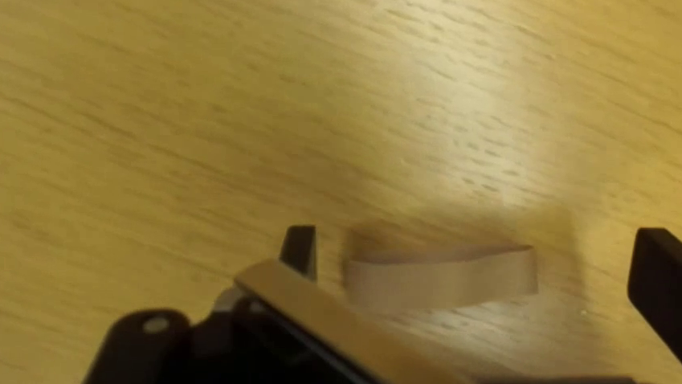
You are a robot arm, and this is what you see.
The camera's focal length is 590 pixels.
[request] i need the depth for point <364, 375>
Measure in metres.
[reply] about 0.087 m
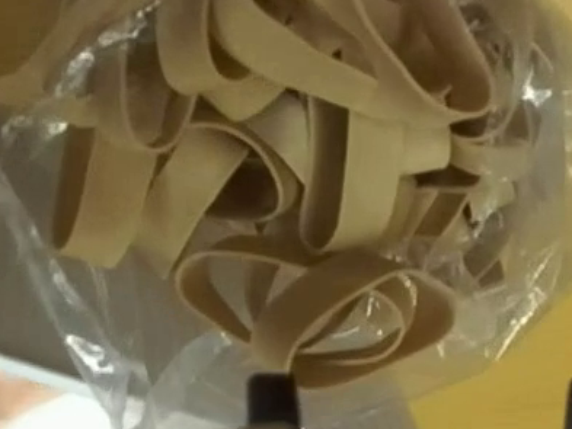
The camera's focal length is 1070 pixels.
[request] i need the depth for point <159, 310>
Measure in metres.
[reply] about 0.239 m
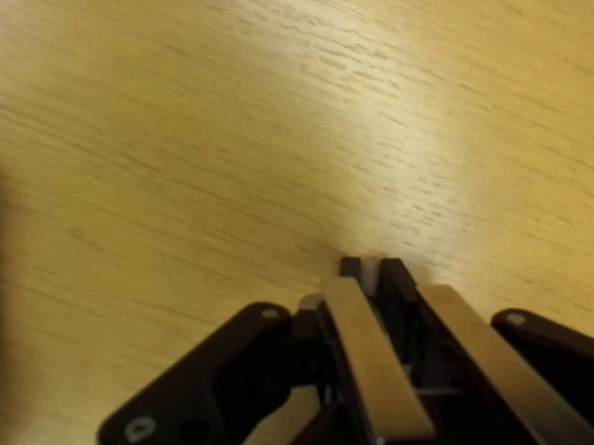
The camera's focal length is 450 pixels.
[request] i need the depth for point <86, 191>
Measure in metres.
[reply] about 0.165 m
